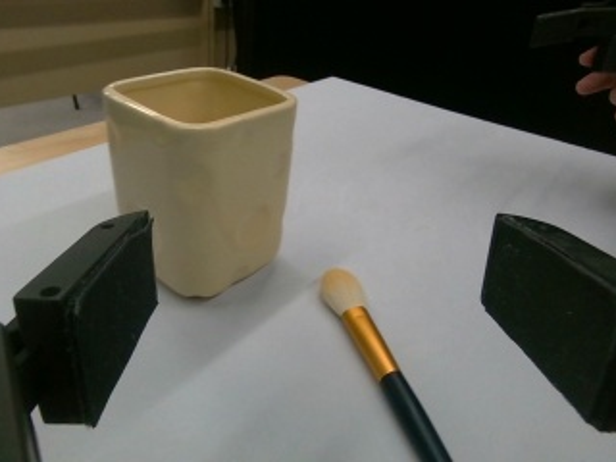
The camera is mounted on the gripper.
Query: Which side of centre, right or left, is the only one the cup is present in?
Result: Left.
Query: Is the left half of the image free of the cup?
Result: No.
